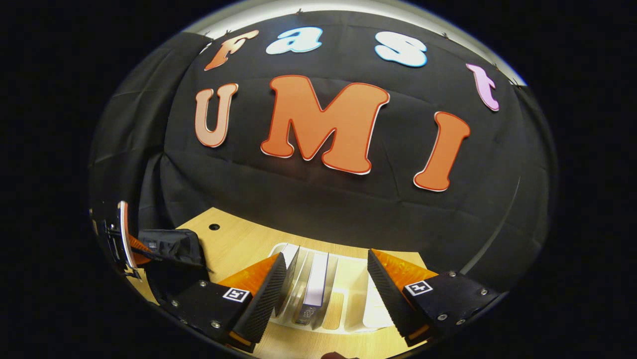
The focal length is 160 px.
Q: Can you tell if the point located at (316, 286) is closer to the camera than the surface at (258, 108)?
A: yes
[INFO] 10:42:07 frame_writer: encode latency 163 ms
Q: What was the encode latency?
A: 163 ms
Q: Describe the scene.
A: A fisheye view shows two black and orange gripper fingers over a light wooden table with a pale tray holding a few items. Behind the table hangs a black cloth with colourful letters spelling "Fast UMI".
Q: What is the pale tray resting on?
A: A light wooden table.
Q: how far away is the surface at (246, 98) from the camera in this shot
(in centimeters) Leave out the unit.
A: 44
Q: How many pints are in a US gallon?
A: There are 8 pints in a US gallon.
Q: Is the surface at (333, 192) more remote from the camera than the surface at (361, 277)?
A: yes
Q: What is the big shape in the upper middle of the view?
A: It is a large orange letter M.
